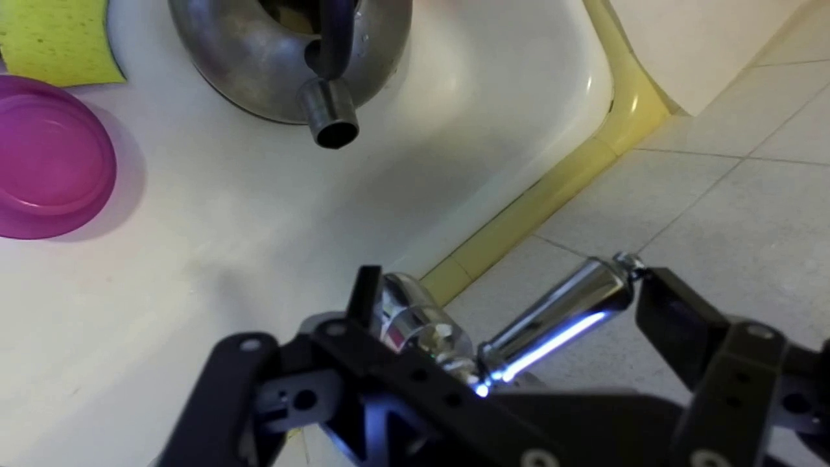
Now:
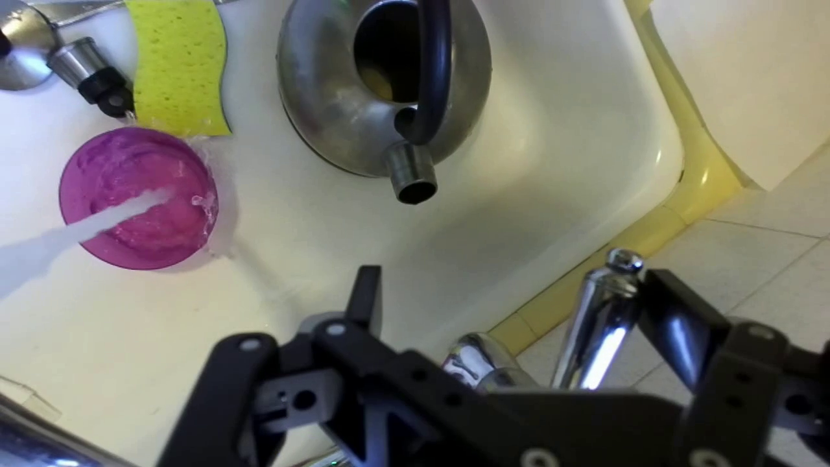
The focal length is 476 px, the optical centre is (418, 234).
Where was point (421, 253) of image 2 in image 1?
[355, 203]
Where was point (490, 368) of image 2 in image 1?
[404, 309]
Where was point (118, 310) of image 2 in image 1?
[17, 286]
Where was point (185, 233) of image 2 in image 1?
[84, 195]
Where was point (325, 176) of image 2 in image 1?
[241, 125]
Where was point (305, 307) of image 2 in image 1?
[232, 268]
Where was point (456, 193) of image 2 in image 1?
[387, 138]
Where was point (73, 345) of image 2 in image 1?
out of view
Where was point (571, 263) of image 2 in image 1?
[505, 202]
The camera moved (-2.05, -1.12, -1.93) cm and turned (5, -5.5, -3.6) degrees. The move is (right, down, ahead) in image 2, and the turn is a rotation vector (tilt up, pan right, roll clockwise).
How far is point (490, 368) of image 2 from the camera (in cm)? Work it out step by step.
Same point in image 1: (404, 309)
Lens distortion: small
With the camera's turn undone = (404, 309) rotated by (-5, 5.5, 3.6) degrees = (444, 353)
Shift in x = 444 - 490 = -46 px
Pixels from centre = 444 - 418 = 26 px
Depth = (focal length * move right - pixels from centre * move ahead) / shift = (476 * (-2.05) - 26 * (-1.93)) / (-46) = (-975.8 - (-50.18)) / (-46) = -925.62 / (-46) = 20.1 cm
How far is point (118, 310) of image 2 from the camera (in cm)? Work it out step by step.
Same point in image 1: (17, 286)
Lens distortion: small
With the camera's turn undone = (17, 286) rotated by (-5, 5.5, 3.6) degrees = (82, 301)
Shift in x = 82 - 118 = -36 px
Pixels from centre = 82 - 418 = -336 px
Depth = (focal length * move right - pixels from centre * move ahead) / shift = (476 * (-2.05) - (-336) * (-1.93)) / (-36) = (-975.8 - 648.48) / (-36) = -1624.28 / (-36) = 45.1 cm
